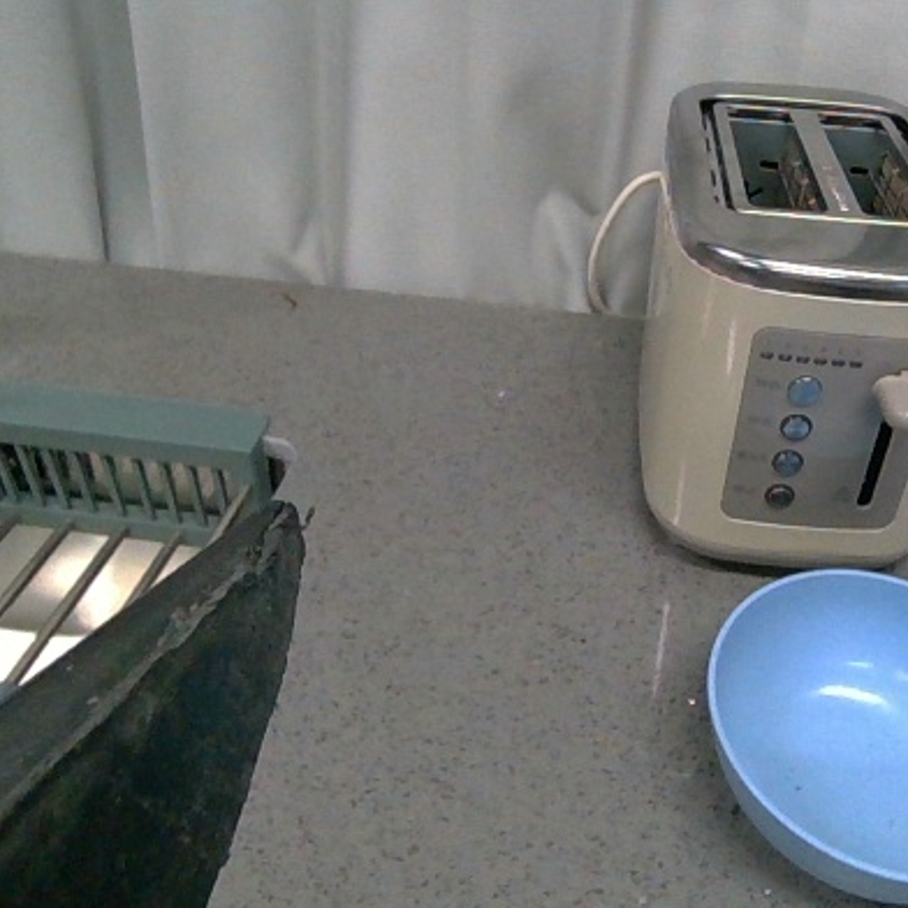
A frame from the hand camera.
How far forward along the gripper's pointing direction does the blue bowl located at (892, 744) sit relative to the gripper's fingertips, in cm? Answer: ~18.1 centimeters
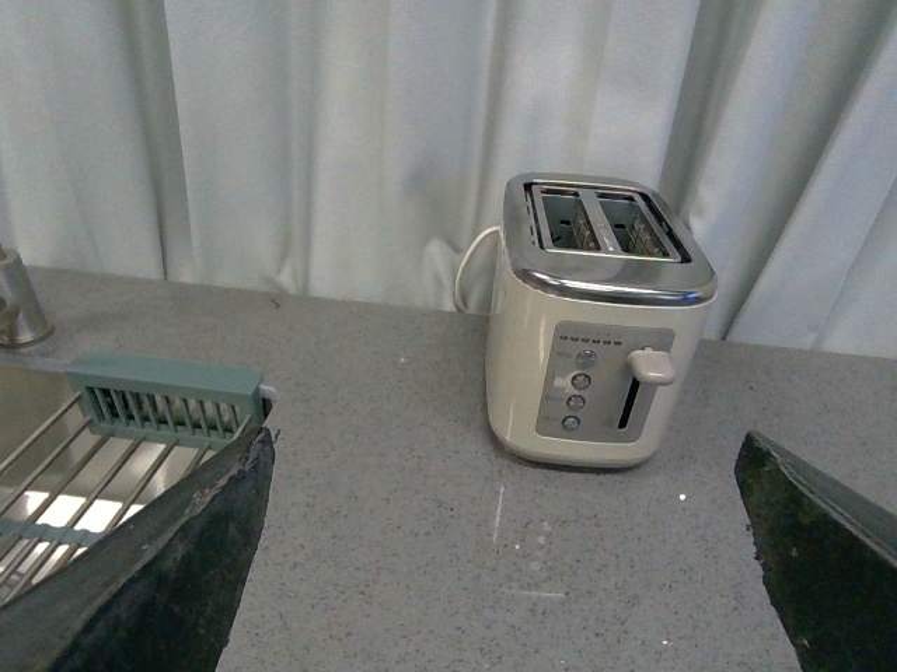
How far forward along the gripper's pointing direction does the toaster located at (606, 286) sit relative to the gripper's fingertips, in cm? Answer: ~26.4 centimeters
